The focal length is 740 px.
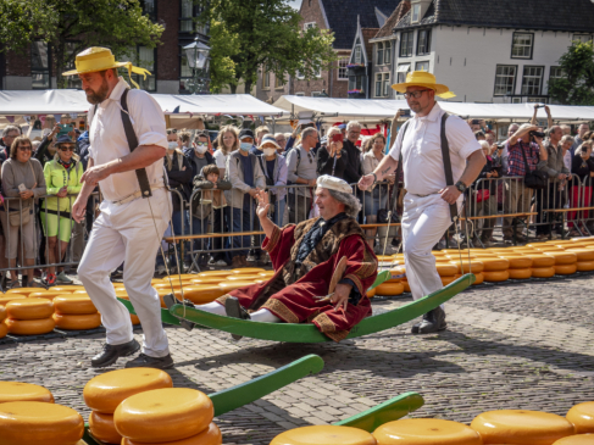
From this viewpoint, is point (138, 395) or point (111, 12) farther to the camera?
point (111, 12)

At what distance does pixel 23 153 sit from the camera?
369 inches

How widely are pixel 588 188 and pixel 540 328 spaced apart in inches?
336

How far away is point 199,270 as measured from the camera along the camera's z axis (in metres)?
10.9

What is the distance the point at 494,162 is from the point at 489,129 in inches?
193

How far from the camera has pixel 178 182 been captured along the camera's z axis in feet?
36.9

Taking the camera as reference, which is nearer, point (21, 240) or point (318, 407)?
point (318, 407)

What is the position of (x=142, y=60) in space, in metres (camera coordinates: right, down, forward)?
(-8.29, -8.67, 39.22)

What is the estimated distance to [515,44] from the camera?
56.0m

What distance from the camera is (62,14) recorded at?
31029 mm

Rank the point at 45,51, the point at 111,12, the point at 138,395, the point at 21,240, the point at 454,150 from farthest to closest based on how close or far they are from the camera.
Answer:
the point at 45,51, the point at 111,12, the point at 21,240, the point at 454,150, the point at 138,395

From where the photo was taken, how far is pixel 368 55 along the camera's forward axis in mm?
65773

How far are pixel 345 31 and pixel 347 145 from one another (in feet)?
199

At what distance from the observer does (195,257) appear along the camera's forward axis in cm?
1065

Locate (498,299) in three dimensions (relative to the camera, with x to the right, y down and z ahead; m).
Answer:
(2.46, 0.94, 9.07)

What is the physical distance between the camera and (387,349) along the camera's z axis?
22.1 ft

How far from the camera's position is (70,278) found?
983 cm

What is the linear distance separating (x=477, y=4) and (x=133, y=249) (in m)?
54.8

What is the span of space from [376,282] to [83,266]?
11.3 ft

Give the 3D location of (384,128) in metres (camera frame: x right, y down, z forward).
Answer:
(3.59, -3.85, 30.43)

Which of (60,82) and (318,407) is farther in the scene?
(60,82)

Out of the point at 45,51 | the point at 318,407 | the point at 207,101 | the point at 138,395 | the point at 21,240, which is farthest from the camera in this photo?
the point at 45,51

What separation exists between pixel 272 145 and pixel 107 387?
8.25 metres
